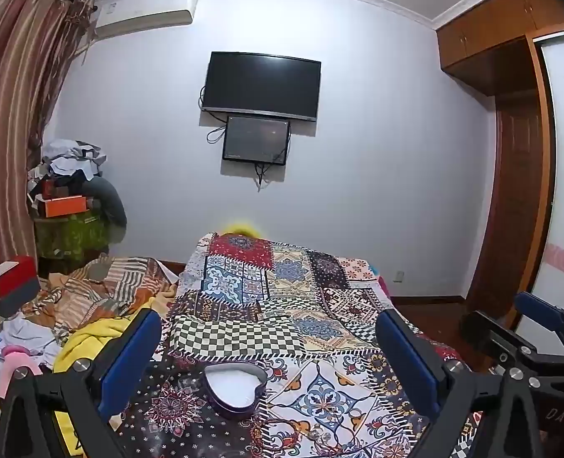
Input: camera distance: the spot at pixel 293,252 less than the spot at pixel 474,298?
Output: yes
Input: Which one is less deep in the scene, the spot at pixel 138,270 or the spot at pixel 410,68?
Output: spot at pixel 138,270
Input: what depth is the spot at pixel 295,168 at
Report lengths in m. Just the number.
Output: 1.64
